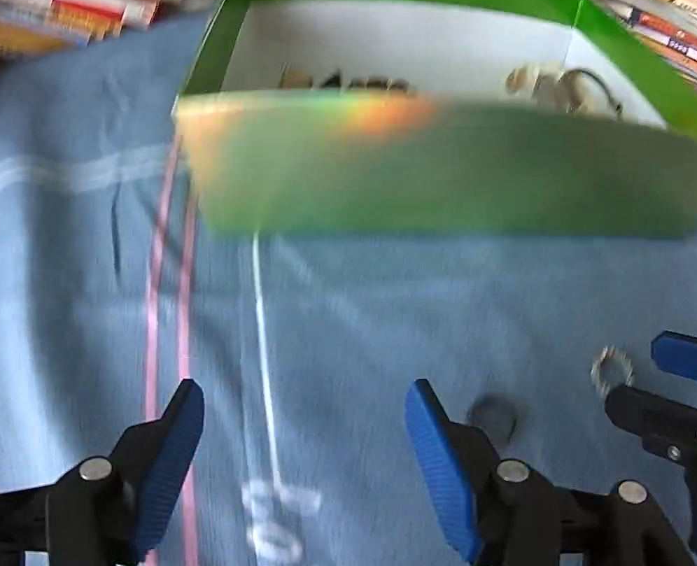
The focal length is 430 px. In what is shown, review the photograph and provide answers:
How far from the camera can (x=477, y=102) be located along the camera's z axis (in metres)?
0.134

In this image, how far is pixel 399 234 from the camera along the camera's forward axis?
0.194 metres

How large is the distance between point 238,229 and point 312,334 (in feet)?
0.187

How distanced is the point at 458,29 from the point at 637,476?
313 millimetres

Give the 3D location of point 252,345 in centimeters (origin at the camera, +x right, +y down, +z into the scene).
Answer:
(-3.6, 2.4, 16.0)

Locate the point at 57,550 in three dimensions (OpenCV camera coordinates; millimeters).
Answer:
(-43, 42, 45)

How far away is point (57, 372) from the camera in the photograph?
14.4 centimetres

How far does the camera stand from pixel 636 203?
176 mm

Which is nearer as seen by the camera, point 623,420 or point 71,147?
point 623,420

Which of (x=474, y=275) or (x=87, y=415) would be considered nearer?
(x=87, y=415)

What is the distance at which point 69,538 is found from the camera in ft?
0.160

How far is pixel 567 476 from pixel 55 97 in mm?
407

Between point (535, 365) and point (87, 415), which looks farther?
point (535, 365)

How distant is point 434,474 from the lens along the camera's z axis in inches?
3.64

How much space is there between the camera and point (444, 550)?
0.396 ft

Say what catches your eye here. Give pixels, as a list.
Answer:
- dark band ring (493, 418)

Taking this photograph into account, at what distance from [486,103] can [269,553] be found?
0.165 meters

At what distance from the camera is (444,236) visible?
0.639 ft
